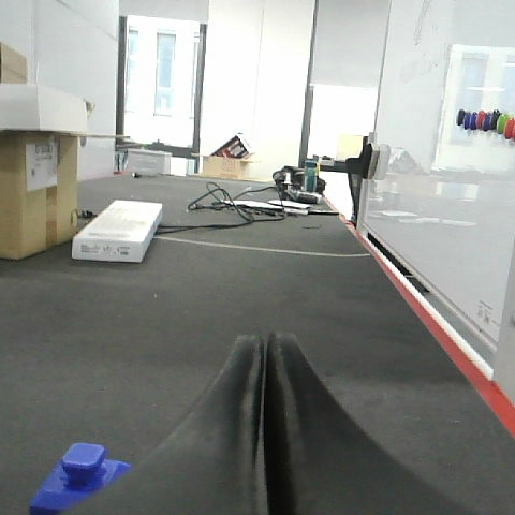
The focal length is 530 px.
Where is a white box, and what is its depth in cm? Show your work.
Location: (120, 233)
Endpoints: (82, 229), (153, 232)
Span in pixels = sqrt((153 - 82)**2 + (232 - 229)**2) = 71 px
Physical span ~ 15.0 cm
Distance = focal length * physical span / span in pixels = 530 * 15.0 / 71 = 112.0 cm
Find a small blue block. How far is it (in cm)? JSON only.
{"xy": [82, 472], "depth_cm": 30.2}
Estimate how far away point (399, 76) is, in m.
1.499
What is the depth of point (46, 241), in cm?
112.6
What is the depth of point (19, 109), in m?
0.916
